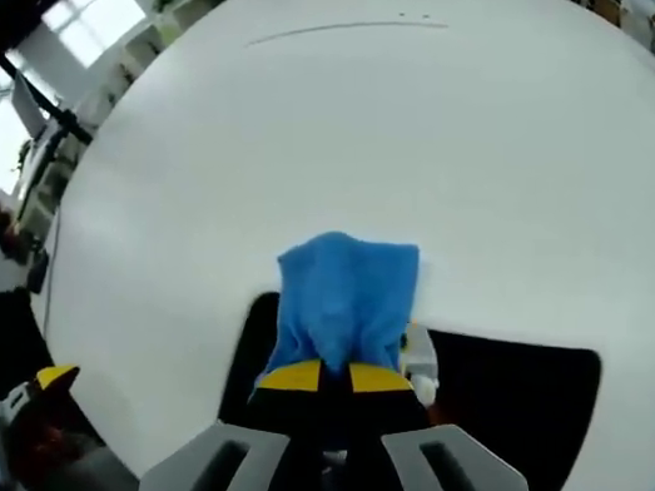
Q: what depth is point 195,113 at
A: 27.5 cm.
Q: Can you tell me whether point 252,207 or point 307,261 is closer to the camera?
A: Point 307,261.
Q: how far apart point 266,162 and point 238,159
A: 3.1 cm.
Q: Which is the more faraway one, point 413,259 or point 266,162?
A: Point 266,162.
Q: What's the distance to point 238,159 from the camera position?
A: 21.6 cm.
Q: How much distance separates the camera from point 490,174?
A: 15.4 cm.
